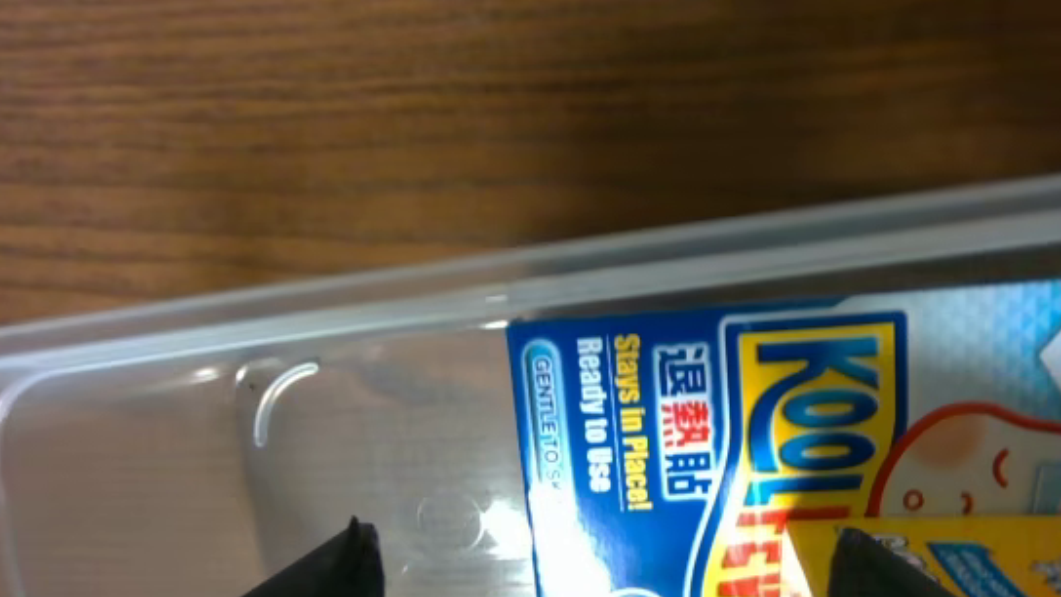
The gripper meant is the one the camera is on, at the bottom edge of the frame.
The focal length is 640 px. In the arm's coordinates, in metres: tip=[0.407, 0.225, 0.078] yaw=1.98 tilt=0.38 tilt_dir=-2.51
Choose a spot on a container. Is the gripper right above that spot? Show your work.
Container: at (217, 420)
Going straight down, the gripper lands at: (631, 458)
Error right in the image ≈ -0.130 m
Error up in the image ≈ 0.005 m
Image right, in the arm's axes = (cos(yaw), sin(yaw)) = (cos(1.98), sin(1.98)) = (-0.398, 0.917)
Image up, in the arm's axes = (-sin(yaw), cos(yaw)) = (-0.917, -0.398)
Move = error right * image right + error up * image up = -0.130 * (-0.398, 0.917) + 0.005 * (-0.917, -0.398) = (0.047, -0.121) m
Goal = tip + move = (0.407, 0.225) + (0.047, -0.121) = (0.454, 0.104) m
Length of the move = sqrt(0.047^2 + (-0.121)^2) = 0.130 m
Lined up (within 0.02 m)? 0.130 >= 0.02, so no
